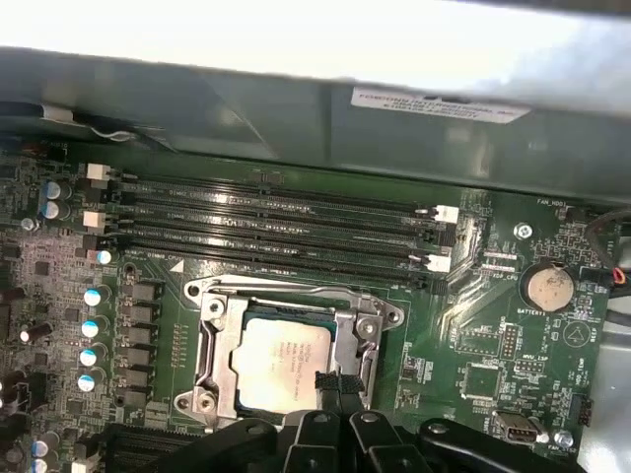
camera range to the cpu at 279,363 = 179 mm
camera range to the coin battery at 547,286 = 174 mm
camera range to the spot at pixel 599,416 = 196 mm
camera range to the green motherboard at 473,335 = 183 mm
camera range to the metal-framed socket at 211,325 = 183 mm
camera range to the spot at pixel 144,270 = 187 mm
